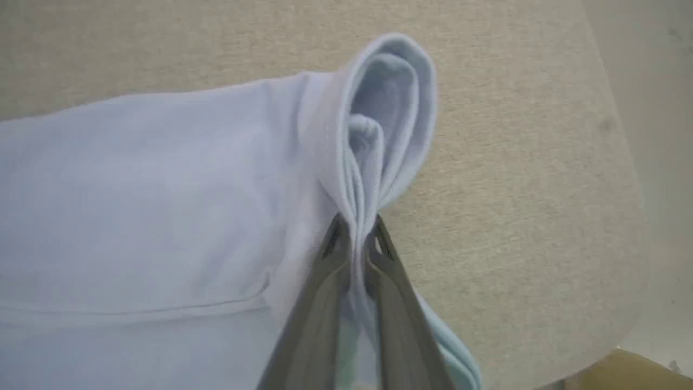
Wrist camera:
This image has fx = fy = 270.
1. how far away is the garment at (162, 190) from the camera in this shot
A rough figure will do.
Looks like 13 centimetres.
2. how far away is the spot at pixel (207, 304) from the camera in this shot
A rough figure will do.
Looks like 13 centimetres.
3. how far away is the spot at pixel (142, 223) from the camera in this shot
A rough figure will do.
Looks like 13 centimetres.
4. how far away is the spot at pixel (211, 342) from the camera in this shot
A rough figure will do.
Looks like 13 centimetres.
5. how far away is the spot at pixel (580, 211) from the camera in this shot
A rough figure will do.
Looks like 16 centimetres.
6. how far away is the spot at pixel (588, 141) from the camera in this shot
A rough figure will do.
Looks like 17 centimetres.
